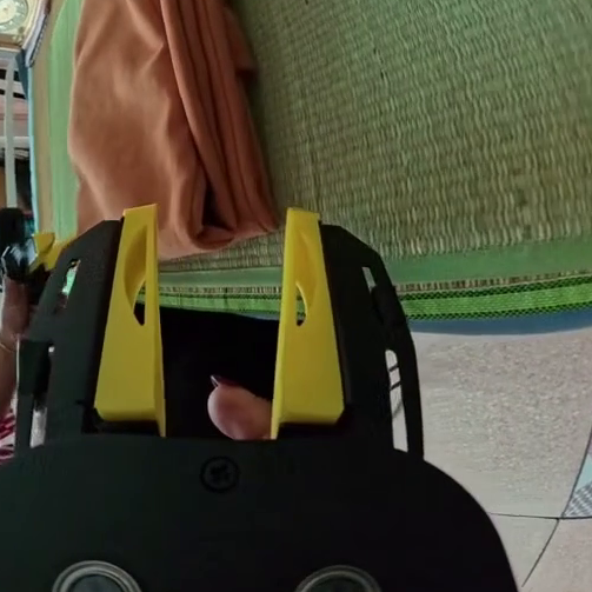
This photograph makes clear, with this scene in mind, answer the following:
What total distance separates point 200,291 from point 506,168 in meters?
0.254

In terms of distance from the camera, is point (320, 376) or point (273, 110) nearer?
point (320, 376)

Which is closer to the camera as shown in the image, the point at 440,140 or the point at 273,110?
the point at 440,140

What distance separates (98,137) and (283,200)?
0.209m

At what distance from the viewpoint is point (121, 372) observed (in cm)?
6.6

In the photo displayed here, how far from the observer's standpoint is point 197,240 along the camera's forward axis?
0.694 feet

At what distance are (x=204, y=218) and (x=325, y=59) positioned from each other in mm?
136

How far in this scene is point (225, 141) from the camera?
0.649 ft

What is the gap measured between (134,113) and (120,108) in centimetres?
3.0

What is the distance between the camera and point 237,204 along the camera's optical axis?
0.700 ft

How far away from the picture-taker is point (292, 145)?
0.675ft

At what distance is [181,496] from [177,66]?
0.236 meters

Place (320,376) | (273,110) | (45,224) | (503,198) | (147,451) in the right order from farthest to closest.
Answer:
(45,224) > (273,110) > (503,198) > (320,376) > (147,451)

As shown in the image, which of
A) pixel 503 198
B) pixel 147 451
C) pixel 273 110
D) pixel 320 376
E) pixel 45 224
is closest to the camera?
pixel 147 451

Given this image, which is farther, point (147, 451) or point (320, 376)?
point (320, 376)

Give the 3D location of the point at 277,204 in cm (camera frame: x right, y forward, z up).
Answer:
(-1.2, 22.3, 6.3)

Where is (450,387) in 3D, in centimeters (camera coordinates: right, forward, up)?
(38.7, 79.3, -23.8)

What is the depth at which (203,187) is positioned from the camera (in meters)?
0.205

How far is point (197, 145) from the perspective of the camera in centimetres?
19.7

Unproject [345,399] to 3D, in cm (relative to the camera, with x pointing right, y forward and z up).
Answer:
(1.1, 7.3, -2.3)

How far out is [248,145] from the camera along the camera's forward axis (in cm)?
20.0

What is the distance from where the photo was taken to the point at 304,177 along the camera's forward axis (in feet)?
0.678

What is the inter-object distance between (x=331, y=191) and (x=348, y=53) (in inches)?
3.44
